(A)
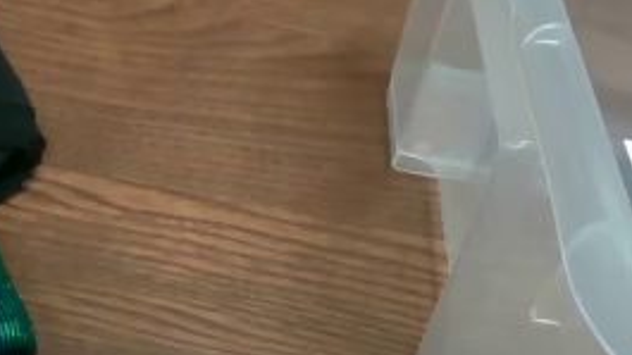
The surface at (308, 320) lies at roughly 10.4 inches from the camera.
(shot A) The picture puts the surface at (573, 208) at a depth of 5.2 inches.
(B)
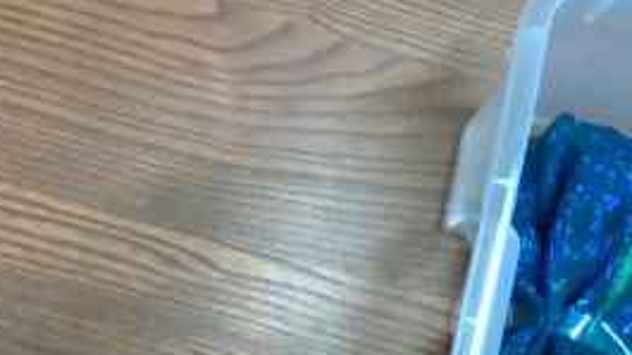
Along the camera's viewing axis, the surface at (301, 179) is 16.0 inches out.
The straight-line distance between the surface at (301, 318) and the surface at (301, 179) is 2.8 inches.
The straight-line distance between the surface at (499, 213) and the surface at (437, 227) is 5.3 inches.
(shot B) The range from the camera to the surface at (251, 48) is 16.4 inches.
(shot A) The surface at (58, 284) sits 9.9 inches from the camera.
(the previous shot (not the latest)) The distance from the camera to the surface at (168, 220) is 11.1 inches.
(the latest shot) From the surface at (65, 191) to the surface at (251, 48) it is 4.7 inches.
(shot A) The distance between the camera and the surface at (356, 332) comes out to 10.5 inches.
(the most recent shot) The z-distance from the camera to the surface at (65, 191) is 15.4 inches.
